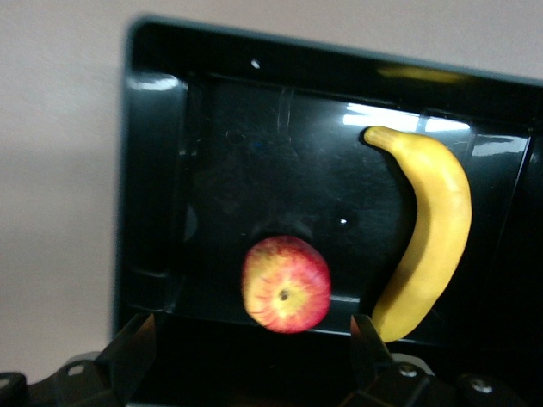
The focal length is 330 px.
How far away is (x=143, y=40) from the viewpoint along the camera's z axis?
0.185m

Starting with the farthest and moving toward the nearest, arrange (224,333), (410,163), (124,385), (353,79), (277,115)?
(224,333)
(277,115)
(410,163)
(353,79)
(124,385)

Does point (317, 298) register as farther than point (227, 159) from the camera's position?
No

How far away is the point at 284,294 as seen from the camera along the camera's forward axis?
0.783 feet

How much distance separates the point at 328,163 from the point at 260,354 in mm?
175

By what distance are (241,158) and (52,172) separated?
6.49 inches

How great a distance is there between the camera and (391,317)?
0.904 feet

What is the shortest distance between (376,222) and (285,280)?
11.3 centimetres

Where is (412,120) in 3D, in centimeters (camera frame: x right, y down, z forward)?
(12.1, -7.1, 28.4)

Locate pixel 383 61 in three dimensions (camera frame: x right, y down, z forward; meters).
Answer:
(0.061, -0.078, 0.182)

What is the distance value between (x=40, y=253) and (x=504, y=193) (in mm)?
426

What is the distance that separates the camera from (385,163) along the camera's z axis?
0.952 ft

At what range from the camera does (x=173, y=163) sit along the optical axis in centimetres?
27.6

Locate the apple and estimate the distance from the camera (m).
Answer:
[286, 283], 0.237 m

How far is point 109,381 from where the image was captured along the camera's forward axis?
4.16 inches

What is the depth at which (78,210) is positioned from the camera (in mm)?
296

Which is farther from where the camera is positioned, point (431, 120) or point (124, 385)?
point (431, 120)

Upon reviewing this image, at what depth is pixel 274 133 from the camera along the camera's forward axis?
284mm
